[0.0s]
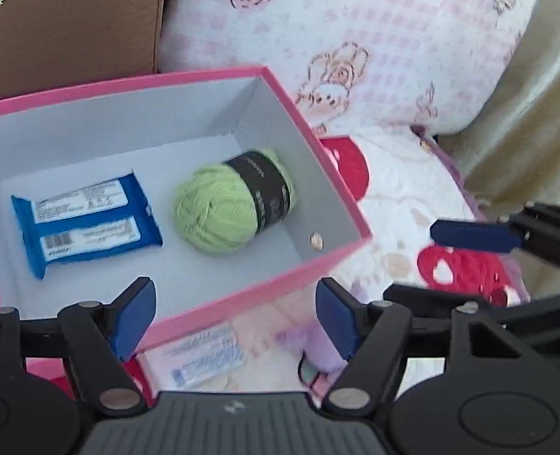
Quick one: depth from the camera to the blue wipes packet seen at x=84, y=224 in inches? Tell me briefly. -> Maybe 12.5 in.
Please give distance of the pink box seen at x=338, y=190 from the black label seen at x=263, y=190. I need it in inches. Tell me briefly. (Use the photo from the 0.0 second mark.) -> They're about 2.7 in apart.
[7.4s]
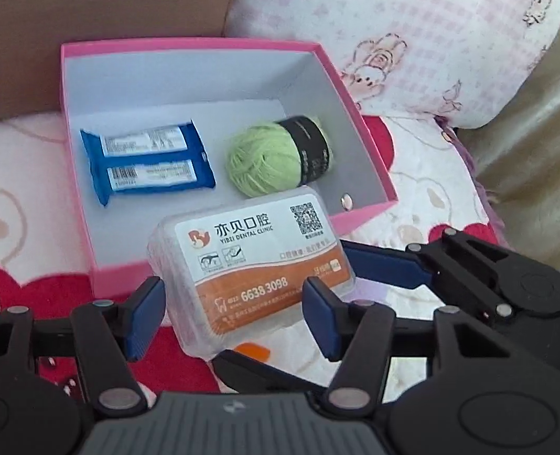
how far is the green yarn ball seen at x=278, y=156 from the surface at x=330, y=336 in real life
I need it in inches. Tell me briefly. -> My estimate is 11.4 in.
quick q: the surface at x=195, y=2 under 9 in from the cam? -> no
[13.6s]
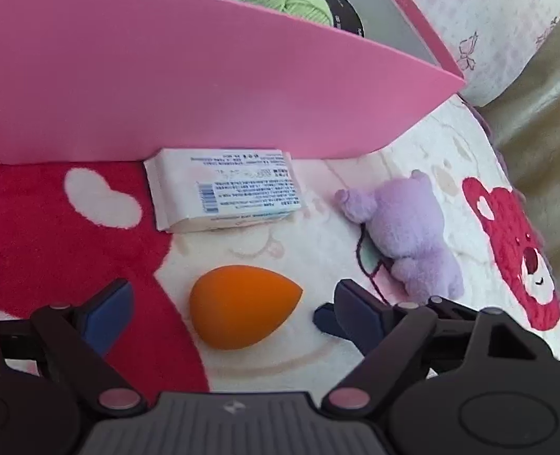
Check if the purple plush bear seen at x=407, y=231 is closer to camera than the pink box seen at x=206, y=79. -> no
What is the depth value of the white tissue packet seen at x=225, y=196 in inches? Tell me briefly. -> Around 8.0 in.
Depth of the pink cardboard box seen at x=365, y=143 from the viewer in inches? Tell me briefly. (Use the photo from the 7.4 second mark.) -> 15.8 in from the camera.
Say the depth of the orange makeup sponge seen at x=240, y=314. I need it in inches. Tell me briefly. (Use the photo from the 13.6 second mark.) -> I'd say 6.6 in.
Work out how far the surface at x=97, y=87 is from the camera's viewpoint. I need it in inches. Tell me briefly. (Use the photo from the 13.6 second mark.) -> About 5.3 in from the camera.
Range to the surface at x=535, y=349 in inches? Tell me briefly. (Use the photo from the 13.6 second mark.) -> Close to 2.9 in.
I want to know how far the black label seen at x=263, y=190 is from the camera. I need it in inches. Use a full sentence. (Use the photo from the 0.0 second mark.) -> The camera is 13.9 in from the black label seen at x=263, y=190.
